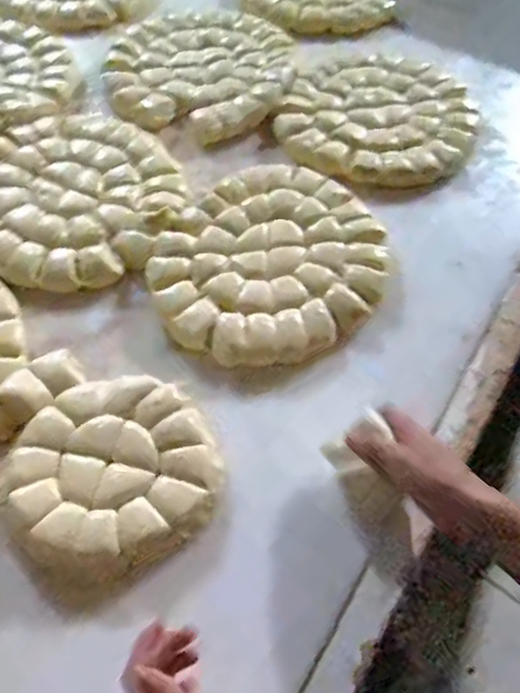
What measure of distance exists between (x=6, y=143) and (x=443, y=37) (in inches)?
38.00

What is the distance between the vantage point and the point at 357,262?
655 mm

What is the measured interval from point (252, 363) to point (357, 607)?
0.782 ft

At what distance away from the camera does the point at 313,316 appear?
2.035ft

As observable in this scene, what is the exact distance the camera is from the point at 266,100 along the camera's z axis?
810 mm

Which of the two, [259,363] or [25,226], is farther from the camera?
[25,226]

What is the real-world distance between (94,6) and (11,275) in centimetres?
51.5

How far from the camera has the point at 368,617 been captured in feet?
1.673

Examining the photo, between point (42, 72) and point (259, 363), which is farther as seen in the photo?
point (42, 72)

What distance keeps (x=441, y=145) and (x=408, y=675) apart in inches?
23.76

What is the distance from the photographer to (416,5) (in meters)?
1.202

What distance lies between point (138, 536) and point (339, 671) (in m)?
0.192

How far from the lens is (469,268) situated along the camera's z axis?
26.99 inches

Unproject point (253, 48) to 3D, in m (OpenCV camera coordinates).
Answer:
(-0.009, -0.447, 0.864)

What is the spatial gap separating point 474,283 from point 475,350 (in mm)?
83

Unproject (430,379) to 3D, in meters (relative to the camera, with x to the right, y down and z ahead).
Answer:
(0.182, 0.035, 0.636)

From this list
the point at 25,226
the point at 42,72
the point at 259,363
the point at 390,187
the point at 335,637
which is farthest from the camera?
the point at 42,72

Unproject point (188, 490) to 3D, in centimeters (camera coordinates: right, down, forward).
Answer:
(-6.1, 12.4, 52.3)

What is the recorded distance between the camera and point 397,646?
50.0 cm

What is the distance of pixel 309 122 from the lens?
0.770 metres

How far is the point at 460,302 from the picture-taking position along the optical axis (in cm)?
66.8

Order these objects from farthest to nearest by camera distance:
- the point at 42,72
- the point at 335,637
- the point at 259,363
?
the point at 42,72
the point at 259,363
the point at 335,637

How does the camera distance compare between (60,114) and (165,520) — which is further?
(60,114)
